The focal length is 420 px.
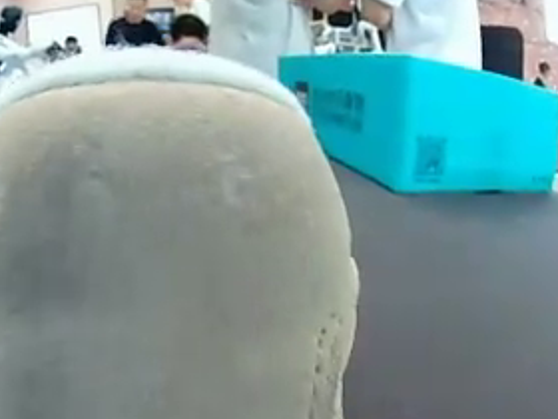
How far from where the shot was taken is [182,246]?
0.167ft

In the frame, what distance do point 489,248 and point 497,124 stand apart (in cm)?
20.5

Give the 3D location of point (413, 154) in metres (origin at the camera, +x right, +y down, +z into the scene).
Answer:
(0.140, -0.059, 0.415)

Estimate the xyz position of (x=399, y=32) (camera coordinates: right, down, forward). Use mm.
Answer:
(379, -521, 1135)

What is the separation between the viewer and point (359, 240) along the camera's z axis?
307mm

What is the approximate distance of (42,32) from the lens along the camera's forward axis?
5.331 meters

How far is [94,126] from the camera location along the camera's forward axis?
4.9cm

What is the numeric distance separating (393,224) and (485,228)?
9.5cm

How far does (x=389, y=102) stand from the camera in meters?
0.420

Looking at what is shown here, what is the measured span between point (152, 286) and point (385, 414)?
0.134m

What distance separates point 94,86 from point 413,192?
416mm

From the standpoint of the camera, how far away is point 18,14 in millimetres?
2564

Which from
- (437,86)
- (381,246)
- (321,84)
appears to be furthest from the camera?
(321,84)

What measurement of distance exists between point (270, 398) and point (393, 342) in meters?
0.154

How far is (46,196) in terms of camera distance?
46 mm

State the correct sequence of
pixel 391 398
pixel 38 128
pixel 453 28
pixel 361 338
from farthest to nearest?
pixel 453 28 → pixel 361 338 → pixel 391 398 → pixel 38 128

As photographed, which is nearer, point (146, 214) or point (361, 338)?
point (146, 214)

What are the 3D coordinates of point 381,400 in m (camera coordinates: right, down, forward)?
(0.045, 0.074, 0.155)

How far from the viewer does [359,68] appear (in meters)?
0.463

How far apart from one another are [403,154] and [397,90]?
0.210ft

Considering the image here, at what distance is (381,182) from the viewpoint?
1.486 feet

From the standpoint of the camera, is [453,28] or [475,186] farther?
[453,28]

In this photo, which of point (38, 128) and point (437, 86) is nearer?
point (38, 128)
